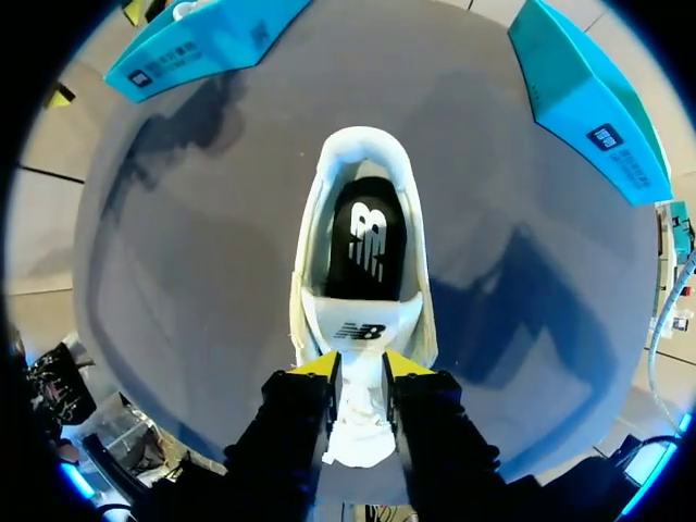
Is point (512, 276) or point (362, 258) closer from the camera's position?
point (362, 258)

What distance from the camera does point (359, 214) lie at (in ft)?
0.560

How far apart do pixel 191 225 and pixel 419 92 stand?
1.022 feet

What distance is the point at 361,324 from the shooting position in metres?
0.118

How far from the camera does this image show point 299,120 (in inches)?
8.23

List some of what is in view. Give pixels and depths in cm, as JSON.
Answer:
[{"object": "black insole", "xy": [368, 239], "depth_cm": 17.2}, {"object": "white tongue", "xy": [359, 327], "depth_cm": 11.8}]

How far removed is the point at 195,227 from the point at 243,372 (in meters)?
0.177

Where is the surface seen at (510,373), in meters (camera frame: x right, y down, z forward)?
(0.183, 0.131, 0.218)

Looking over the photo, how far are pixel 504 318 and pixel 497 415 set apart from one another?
14.5cm

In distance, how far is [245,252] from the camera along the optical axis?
21.4cm

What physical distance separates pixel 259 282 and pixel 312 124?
0.581 ft

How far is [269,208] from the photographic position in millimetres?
212

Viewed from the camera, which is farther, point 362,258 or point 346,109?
point 346,109

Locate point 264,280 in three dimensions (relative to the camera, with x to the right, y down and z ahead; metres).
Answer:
(-0.098, 0.012, 0.214)

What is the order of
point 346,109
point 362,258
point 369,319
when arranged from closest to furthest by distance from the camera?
point 369,319, point 362,258, point 346,109

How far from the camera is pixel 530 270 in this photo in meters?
0.214

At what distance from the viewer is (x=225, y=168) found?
211mm

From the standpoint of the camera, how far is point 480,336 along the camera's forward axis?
0.216 meters
